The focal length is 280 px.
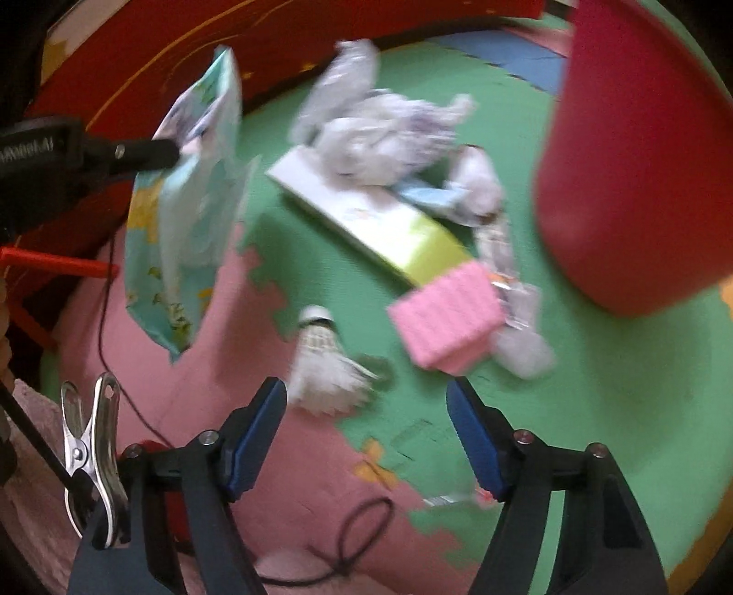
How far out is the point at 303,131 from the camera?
241 millimetres

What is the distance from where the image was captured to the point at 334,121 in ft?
0.646

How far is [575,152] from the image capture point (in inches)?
5.75

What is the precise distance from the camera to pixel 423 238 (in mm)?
201

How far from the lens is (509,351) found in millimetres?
172

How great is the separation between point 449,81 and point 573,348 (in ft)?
1.478

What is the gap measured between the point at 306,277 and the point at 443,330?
15.2 cm

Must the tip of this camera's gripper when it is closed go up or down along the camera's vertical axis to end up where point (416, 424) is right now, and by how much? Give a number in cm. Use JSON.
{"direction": "down", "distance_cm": 5.9}

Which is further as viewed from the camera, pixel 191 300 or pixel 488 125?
pixel 488 125

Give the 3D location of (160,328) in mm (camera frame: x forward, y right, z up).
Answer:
(153, -139, -14)

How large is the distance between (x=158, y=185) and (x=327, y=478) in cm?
22.7

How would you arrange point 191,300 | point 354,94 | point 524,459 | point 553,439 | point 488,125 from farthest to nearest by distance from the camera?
1. point 488,125
2. point 354,94
3. point 553,439
4. point 191,300
5. point 524,459

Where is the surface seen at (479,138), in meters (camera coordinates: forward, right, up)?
(0.296, 0.145, 0.217)

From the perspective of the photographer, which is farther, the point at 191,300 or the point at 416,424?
the point at 416,424

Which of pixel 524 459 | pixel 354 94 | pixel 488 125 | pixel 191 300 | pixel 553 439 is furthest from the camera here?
pixel 488 125

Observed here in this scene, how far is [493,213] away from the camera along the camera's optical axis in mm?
233

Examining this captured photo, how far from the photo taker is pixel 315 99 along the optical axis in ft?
0.740

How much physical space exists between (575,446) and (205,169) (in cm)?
35.2

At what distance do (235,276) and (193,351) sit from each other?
3.76 inches

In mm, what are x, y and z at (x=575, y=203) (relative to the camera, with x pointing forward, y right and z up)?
(168, 165, 82)

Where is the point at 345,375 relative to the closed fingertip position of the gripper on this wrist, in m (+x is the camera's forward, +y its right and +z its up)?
(0.052, -0.016, -0.009)

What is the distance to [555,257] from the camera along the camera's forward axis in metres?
0.221

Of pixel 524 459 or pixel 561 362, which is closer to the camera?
pixel 524 459

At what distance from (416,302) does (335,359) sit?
0.067 meters

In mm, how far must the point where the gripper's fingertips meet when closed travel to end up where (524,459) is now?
79

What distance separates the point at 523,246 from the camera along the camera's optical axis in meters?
0.245

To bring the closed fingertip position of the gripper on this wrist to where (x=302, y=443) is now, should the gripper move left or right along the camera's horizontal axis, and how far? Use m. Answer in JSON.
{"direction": "left", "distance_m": 0.054}
